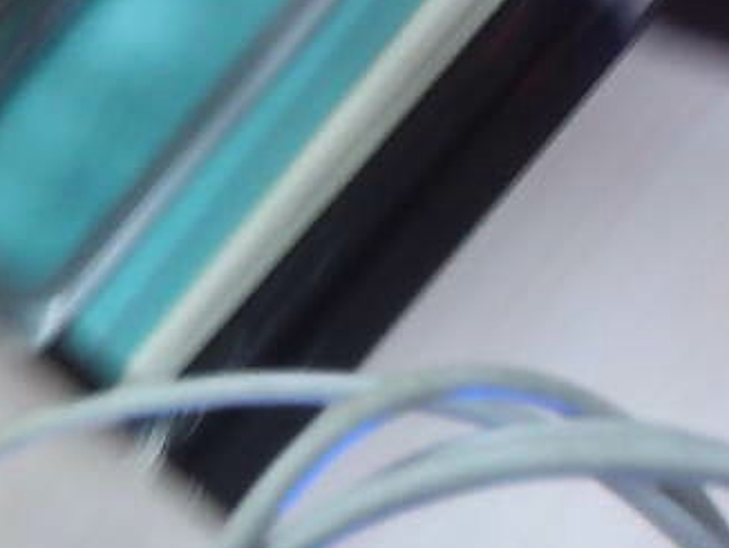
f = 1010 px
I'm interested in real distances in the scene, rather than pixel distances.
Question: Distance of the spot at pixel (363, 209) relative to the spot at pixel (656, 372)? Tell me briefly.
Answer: Roughly 0.133 m.

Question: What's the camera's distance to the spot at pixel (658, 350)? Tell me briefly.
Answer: Approximately 0.402 m.

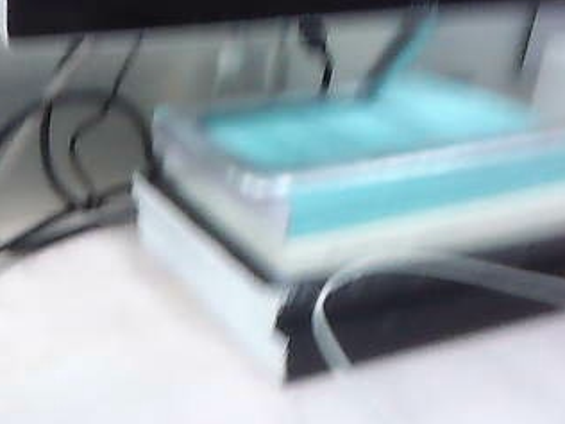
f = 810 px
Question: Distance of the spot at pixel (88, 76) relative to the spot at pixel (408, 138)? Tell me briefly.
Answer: Roughly 0.226 m.

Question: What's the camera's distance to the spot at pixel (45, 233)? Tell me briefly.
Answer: Approximately 0.598 m.

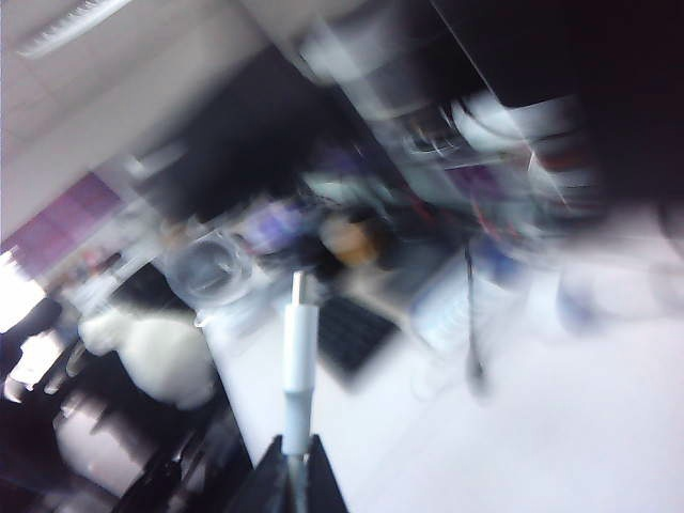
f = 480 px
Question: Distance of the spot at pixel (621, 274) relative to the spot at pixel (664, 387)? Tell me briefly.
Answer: Roughly 0.176 m.

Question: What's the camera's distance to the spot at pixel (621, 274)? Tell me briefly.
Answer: Approximately 0.577 m.

